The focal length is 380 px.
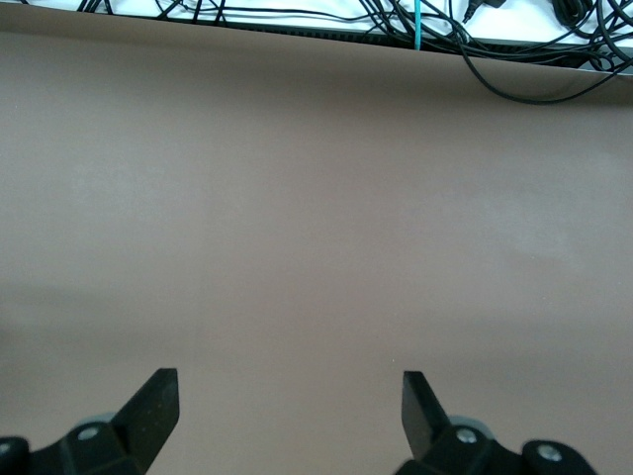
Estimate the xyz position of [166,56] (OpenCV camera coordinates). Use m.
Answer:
(-0.228, -0.273, 0.569)

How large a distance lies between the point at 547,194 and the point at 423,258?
8.47 inches

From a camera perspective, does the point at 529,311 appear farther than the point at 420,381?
Yes

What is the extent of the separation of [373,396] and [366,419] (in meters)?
0.036

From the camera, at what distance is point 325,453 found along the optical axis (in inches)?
22.53

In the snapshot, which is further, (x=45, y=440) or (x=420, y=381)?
(x=45, y=440)

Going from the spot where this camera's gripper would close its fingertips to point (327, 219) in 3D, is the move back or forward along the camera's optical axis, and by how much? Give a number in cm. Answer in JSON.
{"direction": "forward", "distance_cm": 41.0}

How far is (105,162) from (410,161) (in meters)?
0.458

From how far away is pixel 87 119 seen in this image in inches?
22.33

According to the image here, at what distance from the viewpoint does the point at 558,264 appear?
58.1cm

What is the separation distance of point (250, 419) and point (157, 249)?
289 mm

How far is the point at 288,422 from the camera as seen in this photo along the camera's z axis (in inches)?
22.51

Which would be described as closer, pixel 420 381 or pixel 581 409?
pixel 420 381

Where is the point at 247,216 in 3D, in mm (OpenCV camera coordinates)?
(-106, -34, 572)

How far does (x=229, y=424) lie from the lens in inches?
22.43

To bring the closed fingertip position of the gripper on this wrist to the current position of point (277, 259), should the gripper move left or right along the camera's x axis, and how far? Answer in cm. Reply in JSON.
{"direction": "left", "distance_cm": 5.1}

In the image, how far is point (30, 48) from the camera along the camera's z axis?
0.565m

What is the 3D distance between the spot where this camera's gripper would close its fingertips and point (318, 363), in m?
0.429

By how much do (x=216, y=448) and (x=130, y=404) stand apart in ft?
1.730

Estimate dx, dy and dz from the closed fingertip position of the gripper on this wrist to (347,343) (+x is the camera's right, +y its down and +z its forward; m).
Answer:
(0.054, 0.098, 0.411)

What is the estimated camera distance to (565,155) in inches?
22.90

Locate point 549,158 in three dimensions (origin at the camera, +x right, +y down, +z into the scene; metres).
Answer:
(0.353, -0.123, 0.581)

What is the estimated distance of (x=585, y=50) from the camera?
1.917ft

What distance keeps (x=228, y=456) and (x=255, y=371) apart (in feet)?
0.440

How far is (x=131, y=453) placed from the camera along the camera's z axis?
114 millimetres
